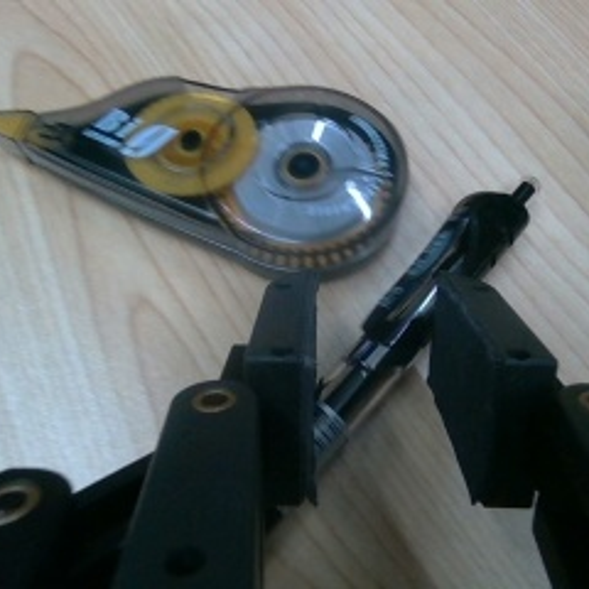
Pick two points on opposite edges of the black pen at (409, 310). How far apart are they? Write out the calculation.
Physical span ≈ 1.0 cm
Edge pixels: (387, 292), (430, 328)
Span in the image = √((430 − 387)² + (328 − 292)²) = 56 px
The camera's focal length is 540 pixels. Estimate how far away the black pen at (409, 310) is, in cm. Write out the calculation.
Depth = focal length × physical span / span in the image = 540 × 1.0 / 56 = 9.6 cm
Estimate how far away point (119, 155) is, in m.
0.122
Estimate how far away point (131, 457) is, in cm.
10.6
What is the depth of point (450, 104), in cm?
15.1
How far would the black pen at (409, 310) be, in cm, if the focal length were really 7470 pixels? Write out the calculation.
Depth = focal length × physical span / span in the image = 7470 × 1.0 / 56 = 133.4 cm
